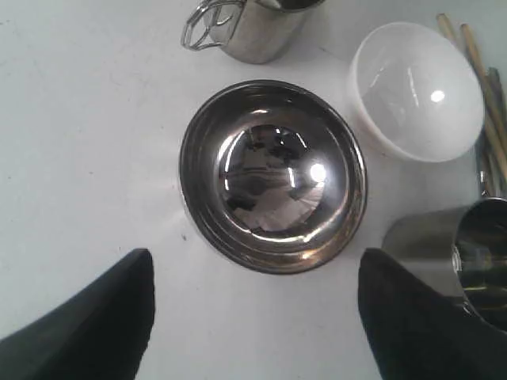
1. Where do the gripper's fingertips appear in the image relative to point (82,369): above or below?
Above.
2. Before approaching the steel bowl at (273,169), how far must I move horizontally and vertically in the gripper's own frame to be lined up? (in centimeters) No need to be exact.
1 cm to the right, 2 cm down.
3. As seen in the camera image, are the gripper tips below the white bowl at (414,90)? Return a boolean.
True.
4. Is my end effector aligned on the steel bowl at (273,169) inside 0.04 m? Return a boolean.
True
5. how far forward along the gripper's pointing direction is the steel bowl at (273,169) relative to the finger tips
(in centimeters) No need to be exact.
Around 16 cm.
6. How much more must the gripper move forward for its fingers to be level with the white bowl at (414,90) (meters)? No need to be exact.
Around 0.26 m.
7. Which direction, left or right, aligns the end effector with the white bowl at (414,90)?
Right.
